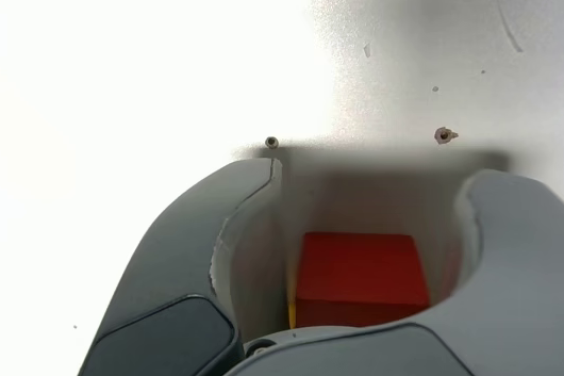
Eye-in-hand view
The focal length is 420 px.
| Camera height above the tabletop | 14 cm |
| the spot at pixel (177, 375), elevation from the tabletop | 10 cm |
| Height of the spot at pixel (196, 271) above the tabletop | 8 cm |
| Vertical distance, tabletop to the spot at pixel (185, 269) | 8 cm |
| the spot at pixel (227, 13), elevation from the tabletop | 0 cm |
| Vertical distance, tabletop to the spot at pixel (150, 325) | 9 cm |
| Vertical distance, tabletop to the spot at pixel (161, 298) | 8 cm |
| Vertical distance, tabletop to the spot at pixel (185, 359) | 9 cm |
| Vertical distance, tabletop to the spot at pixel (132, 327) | 9 cm |
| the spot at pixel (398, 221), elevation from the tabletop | 0 cm |
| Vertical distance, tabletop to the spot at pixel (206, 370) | 10 cm |
